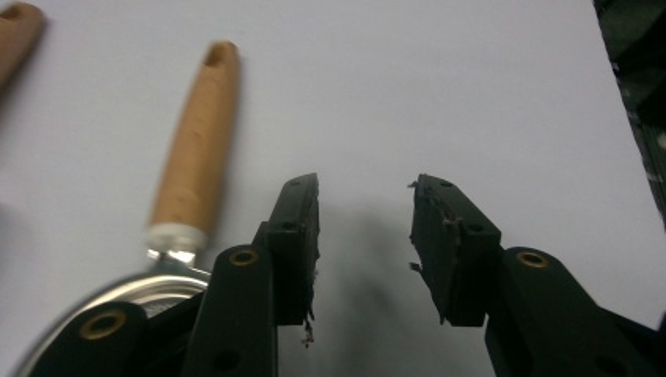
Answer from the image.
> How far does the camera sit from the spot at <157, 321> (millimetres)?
61
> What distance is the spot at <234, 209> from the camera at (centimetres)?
14.4
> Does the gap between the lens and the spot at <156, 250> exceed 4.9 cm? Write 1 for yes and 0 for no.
1
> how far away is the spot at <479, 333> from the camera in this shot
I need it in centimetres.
12.1
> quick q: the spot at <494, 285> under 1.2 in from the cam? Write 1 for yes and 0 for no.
0
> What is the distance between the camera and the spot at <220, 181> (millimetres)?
152
